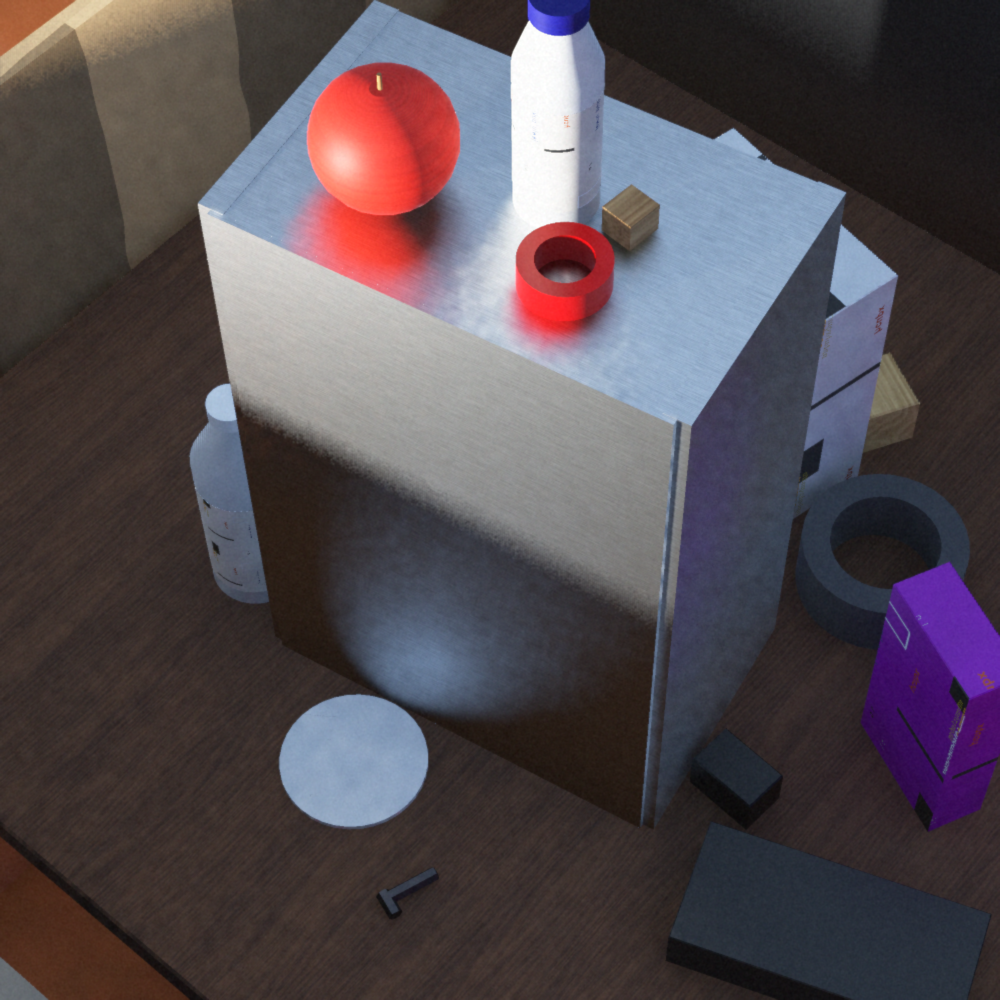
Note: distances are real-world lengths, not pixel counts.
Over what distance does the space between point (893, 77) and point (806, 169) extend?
0.098 m

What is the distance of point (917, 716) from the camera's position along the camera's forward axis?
1.455m

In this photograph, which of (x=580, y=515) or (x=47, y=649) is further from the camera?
(x=47, y=649)

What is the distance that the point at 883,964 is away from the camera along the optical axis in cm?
142.0

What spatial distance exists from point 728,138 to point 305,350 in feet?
1.349

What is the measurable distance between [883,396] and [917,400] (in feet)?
0.080

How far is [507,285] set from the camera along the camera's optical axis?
3.938 feet

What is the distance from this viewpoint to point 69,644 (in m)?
1.601

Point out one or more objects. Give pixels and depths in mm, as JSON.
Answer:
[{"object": "bottle", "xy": [557, 114], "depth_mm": 1148}]

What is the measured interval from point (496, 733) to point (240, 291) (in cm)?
39.4

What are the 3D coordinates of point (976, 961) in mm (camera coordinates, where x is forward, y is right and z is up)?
(1421, 293, -284)

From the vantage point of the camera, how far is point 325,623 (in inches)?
60.45

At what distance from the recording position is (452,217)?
1227 mm

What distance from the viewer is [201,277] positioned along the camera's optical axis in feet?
5.864

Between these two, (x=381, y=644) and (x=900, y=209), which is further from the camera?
(x=900, y=209)

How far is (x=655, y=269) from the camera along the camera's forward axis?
120.5cm

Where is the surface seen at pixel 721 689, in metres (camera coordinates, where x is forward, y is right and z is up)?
(1.520, 0.146, -0.125)

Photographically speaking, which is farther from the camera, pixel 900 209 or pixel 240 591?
pixel 900 209
